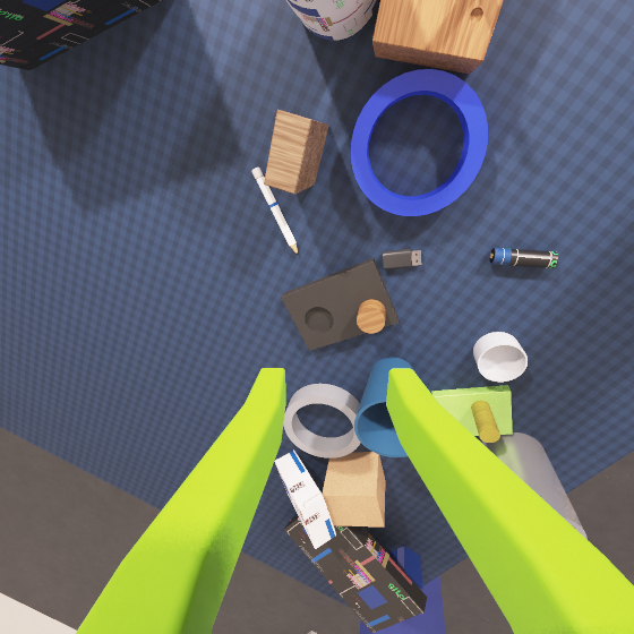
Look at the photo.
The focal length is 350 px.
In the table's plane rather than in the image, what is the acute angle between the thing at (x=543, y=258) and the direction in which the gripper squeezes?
0 deg
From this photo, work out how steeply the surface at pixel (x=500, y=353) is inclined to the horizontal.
0 deg
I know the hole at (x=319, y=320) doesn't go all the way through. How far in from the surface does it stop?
0.6 centimeters
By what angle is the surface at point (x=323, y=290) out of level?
0 deg
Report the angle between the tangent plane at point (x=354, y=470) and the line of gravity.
0 deg
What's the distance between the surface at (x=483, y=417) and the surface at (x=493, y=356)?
6.2 centimeters
